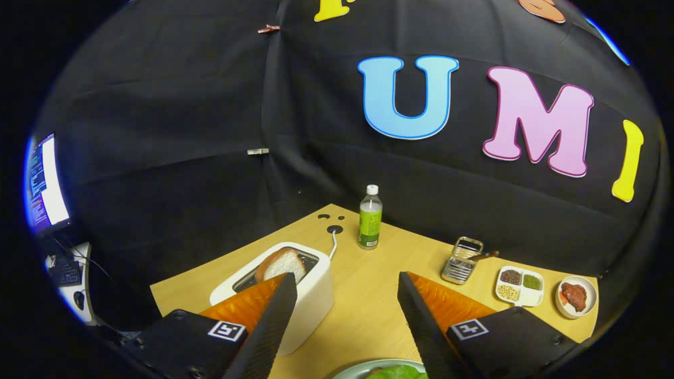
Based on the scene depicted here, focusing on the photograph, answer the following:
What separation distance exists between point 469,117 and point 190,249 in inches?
44.29

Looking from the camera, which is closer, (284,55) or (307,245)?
(307,245)

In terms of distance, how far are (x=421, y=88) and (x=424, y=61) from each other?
100mm

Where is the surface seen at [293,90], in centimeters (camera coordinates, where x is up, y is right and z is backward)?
(47.3, -18.9, -82.7)

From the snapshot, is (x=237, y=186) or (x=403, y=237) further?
(x=237, y=186)

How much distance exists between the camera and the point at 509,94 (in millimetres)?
389

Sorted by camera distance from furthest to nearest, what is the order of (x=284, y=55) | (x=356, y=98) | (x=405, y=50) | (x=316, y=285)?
(x=284, y=55) → (x=356, y=98) → (x=405, y=50) → (x=316, y=285)

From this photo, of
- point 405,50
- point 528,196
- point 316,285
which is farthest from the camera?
point 405,50

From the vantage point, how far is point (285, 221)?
104.9 centimetres

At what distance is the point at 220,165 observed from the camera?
2.592 ft

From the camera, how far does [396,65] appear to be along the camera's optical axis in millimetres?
550

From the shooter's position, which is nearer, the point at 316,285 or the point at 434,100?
the point at 316,285

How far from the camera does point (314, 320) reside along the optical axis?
33.0 cm

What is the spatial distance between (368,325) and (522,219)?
1.771 ft

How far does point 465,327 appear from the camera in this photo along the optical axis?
6.2 centimetres

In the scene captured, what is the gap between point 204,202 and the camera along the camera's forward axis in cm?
76.7

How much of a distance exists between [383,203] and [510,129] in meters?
0.506

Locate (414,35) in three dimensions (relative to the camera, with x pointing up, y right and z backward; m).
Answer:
(0.532, 0.222, -0.471)

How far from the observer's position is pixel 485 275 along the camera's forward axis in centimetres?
44.9

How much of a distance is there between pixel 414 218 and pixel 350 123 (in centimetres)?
43.3

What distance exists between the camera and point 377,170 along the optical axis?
729 millimetres

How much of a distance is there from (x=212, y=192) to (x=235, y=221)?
17.9 cm

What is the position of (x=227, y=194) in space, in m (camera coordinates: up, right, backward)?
(-0.025, -0.455, -0.835)
